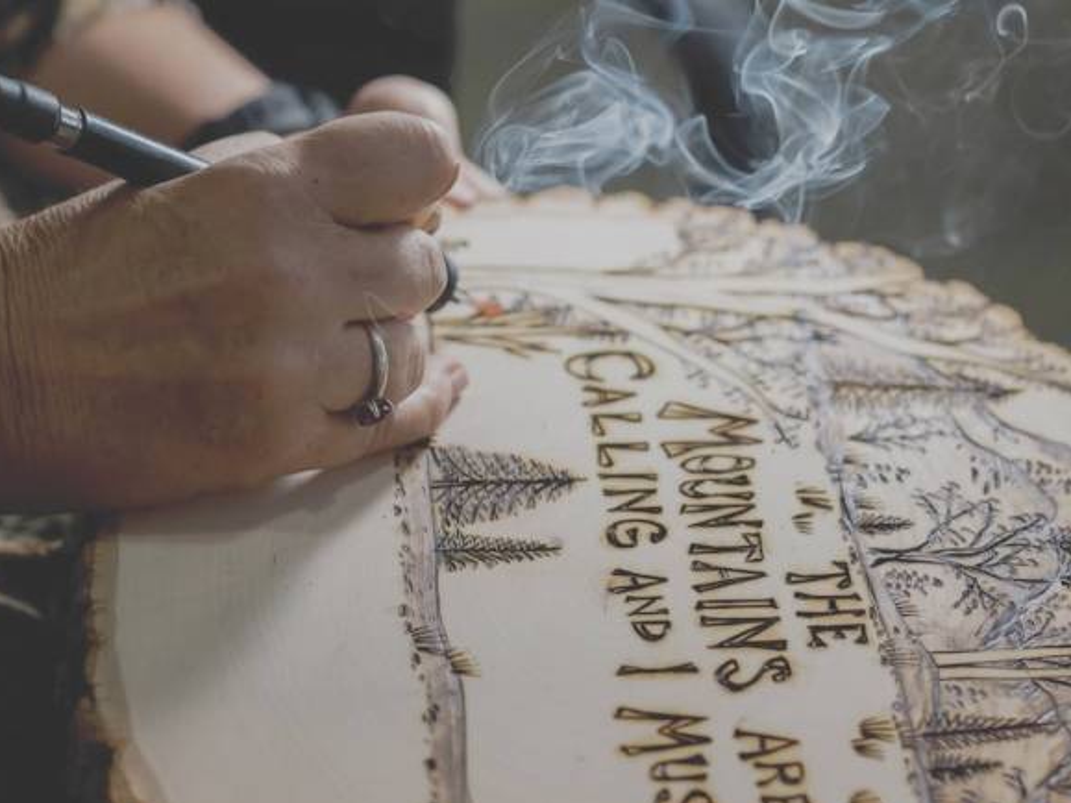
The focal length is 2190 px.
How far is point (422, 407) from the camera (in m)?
0.47
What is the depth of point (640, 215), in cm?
55.8
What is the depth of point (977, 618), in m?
0.44
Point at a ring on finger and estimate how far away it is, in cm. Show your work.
Location: (378, 383)
Endpoints: (370, 426), (378, 330)
Size in pixels = √((378 - 370)² + (426 - 330)²) = 96 px
Physical size ≈ 2.0 cm
Distance from the camera = focal length × physical size / size in pixels = 2190 × 2.0 / 96 = 45.6 cm
